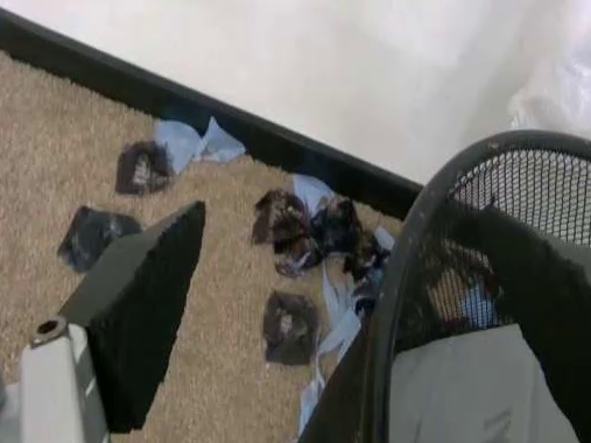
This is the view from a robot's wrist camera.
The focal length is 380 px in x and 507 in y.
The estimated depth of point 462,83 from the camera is 35.9 cm.
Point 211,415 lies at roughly 35.3 cm from the camera.
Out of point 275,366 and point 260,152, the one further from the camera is point 260,152.
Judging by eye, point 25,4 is 43.6 cm from the camera.
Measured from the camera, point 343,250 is 44.2 cm away.
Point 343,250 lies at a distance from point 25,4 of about 41.9 cm.
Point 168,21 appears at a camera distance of 40.1 cm.
